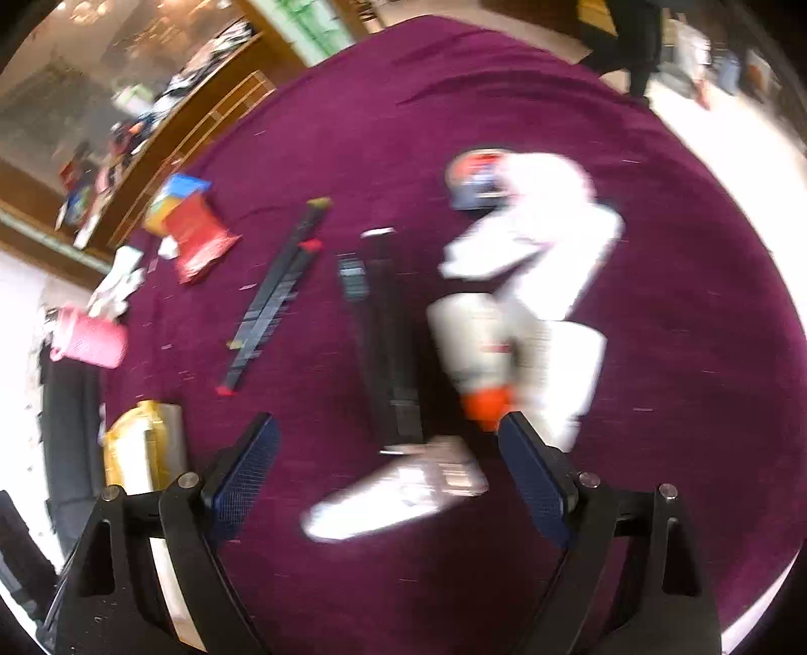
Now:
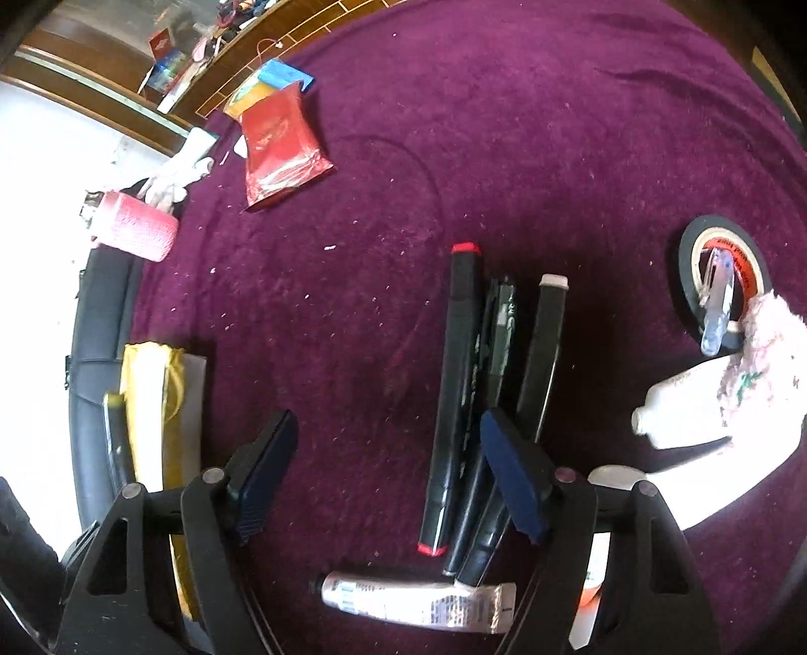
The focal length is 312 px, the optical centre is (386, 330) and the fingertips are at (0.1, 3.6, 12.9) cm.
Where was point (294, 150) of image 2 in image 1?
[210, 234]
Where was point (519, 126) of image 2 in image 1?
[355, 164]
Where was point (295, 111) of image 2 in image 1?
[204, 207]
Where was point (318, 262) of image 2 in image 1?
[244, 301]
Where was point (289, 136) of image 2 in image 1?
[204, 225]
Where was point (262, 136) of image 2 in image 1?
[184, 231]
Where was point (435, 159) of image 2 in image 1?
[308, 207]
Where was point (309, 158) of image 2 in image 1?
[222, 236]
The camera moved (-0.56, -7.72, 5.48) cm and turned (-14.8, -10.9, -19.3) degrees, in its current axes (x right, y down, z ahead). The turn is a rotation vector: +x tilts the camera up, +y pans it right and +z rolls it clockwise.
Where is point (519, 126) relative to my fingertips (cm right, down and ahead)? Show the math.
Match in image 1: (355, 164)
Lens distortion: too large to triangulate
Estimated depth ≈ 14.3 cm
Right of the camera ≈ 7.9 cm
Down from the camera ≈ -12.1 cm
From the fingertips = (right, down, depth) − fingertips = (7.9, -12.1, 14.3) − (0.1, 3.6, 12.9) = (7.8, -15.7, 1.4) cm
Between the fingers? no
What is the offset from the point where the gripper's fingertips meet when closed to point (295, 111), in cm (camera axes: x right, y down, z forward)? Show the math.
Match in image 1: (204, 207)
Lens distortion: too large to triangulate
Estimated depth ≈ 22.1 cm
Right of the camera ≈ -8.2 cm
Down from the camera ≈ -19.9 cm
From the fingertips = (right, down, depth) − fingertips = (-8.2, -19.9, 22.1) − (0.1, 3.6, 12.9) = (-8.3, -23.5, 9.2) cm
Between the fingers? no
